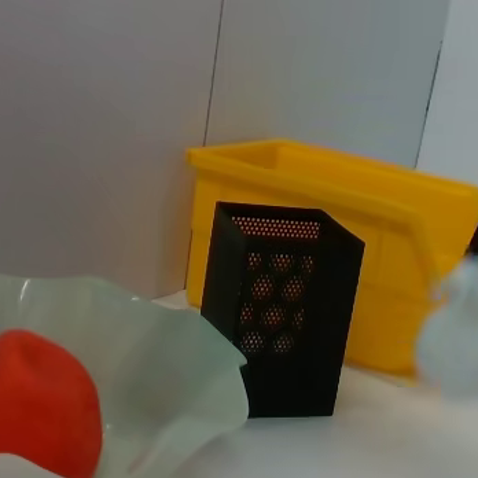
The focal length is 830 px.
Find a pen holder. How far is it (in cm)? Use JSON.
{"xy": [282, 309], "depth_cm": 46.7}
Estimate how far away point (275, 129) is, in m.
0.721
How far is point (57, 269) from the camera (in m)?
0.549
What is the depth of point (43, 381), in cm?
36.6
